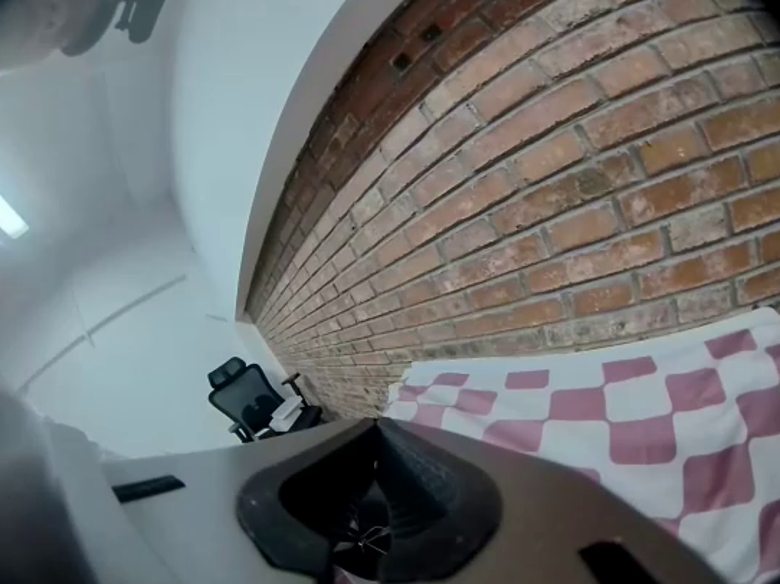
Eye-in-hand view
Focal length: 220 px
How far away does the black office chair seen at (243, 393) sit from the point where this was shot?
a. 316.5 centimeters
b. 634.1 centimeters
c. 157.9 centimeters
c

